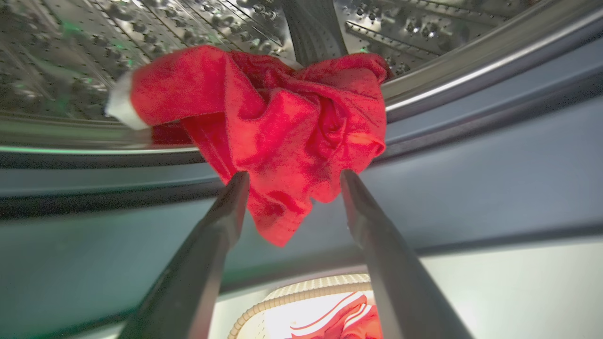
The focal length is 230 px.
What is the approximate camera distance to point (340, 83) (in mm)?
150

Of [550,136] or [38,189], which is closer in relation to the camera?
[38,189]

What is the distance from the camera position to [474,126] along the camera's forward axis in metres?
0.145

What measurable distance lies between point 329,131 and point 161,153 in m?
0.108

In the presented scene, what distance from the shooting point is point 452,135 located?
15.0 centimetres

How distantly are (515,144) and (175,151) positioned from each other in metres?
0.209

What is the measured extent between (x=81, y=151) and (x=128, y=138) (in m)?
0.026

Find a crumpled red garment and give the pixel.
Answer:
[282, 117]

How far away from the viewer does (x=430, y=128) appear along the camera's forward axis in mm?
154

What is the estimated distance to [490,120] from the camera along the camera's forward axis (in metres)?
0.139

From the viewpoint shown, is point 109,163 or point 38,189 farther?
point 109,163

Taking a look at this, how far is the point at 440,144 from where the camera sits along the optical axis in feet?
0.501

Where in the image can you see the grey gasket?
(471, 165)

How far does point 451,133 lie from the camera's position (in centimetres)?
15.1

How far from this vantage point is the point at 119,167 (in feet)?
0.433

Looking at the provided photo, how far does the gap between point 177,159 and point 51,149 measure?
0.061 metres

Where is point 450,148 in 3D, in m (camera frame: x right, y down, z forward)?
(0.098, -0.010, 0.150)

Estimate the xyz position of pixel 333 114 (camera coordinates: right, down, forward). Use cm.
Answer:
(2.1, -3.2, 14.8)
